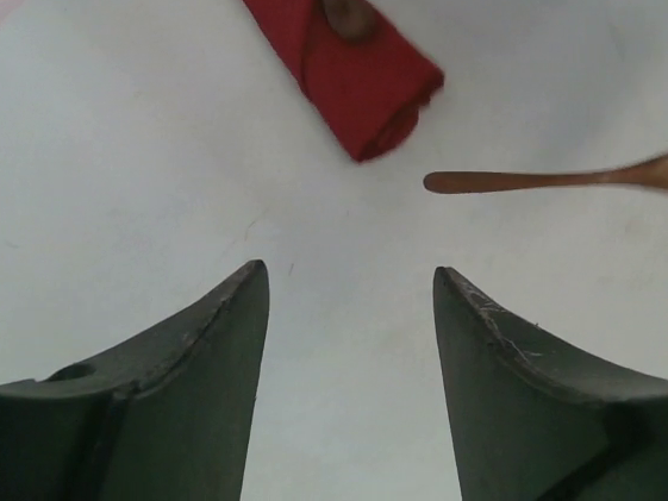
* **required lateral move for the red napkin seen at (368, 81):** Right.
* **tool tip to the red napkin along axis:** 24.1 cm.
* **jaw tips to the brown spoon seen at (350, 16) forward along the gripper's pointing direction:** 29.4 cm.
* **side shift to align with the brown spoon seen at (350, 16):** Right: 0.2 cm.
